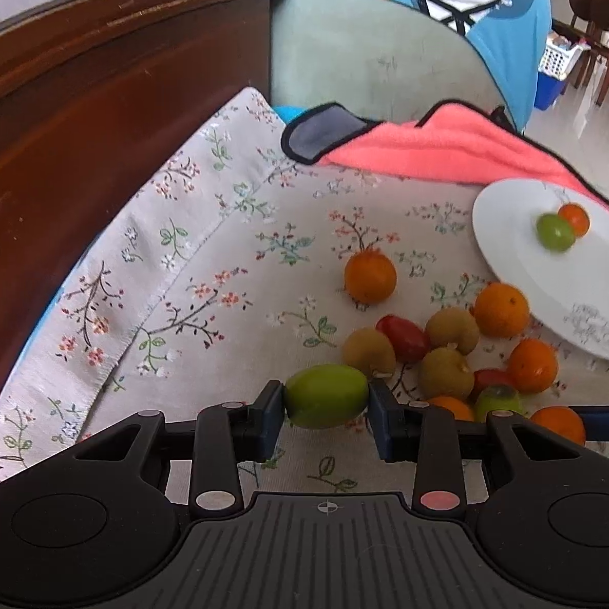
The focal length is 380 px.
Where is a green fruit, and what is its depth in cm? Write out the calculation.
Location: (323, 396)
Edges: (322, 364), (330, 427)
Apparent span = √((330 - 322)² + (427 - 364)²) = 64 px
Actual span ≈ 2.5 cm
Distance = focal length · actual span / apparent span = 380 · 2.5 / 64 = 14.8 cm
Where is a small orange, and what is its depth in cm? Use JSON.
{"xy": [532, 362], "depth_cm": 18.3}
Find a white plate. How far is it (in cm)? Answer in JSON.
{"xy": [603, 295], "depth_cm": 24.6}
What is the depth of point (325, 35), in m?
0.365
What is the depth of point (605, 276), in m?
0.260
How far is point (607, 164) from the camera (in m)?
1.192
